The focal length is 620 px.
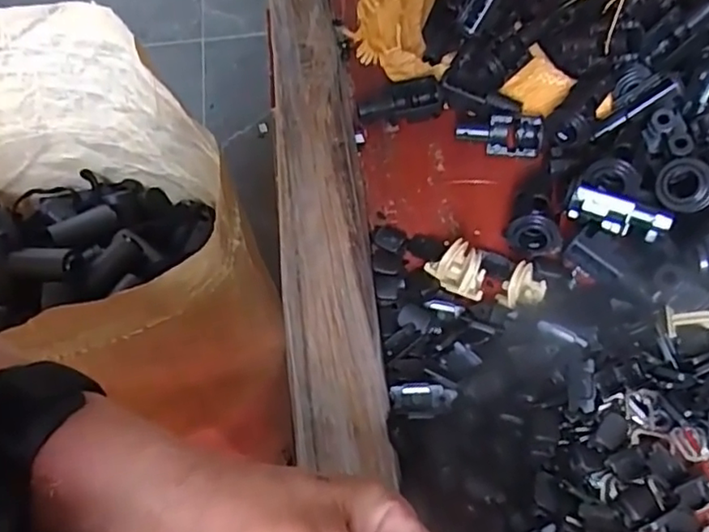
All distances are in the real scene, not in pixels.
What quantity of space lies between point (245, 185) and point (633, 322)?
3.863 feet

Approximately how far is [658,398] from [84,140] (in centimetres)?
57.9

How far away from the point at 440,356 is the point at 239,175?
1.165m

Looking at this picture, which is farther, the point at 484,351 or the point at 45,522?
the point at 484,351

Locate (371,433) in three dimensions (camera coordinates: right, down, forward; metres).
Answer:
(0.008, 0.074, 0.276)

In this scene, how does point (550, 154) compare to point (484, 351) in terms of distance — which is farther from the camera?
point (550, 154)

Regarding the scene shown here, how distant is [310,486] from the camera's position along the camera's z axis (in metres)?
0.205

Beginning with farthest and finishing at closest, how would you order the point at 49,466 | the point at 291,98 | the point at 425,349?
the point at 291,98, the point at 425,349, the point at 49,466

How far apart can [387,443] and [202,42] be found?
156.3 cm

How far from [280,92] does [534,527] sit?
0.954 feet

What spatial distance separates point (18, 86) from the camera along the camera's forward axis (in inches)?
22.63

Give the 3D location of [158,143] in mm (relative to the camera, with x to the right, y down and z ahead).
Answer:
(-191, -120, 605)

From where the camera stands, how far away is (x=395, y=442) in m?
0.276

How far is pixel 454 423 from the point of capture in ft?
0.928

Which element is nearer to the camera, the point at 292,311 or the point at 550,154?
the point at 292,311

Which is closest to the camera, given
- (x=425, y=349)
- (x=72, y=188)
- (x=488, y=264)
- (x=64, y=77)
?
(x=425, y=349)

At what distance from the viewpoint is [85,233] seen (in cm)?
61.5

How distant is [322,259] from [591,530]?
177 mm

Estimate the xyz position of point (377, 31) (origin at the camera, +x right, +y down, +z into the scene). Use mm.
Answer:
(14, -140, 371)

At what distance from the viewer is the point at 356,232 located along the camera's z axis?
0.339 m

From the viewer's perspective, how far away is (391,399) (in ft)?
0.961

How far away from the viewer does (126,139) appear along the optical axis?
0.625 metres

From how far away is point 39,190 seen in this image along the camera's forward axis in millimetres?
686
